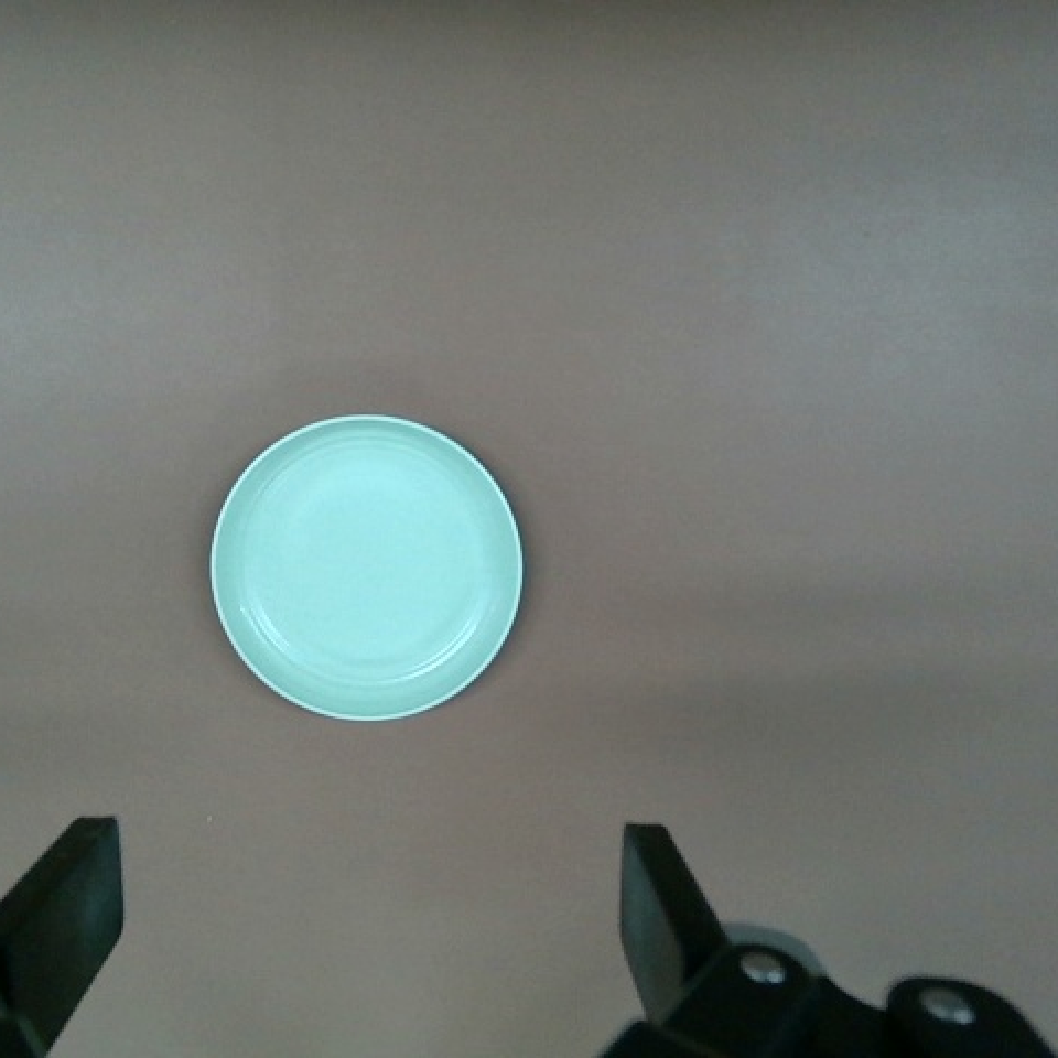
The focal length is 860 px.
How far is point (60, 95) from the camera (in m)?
0.526
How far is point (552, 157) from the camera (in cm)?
53.1
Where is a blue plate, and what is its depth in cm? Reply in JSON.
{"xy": [369, 552], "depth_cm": 56.2}
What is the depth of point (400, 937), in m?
0.606
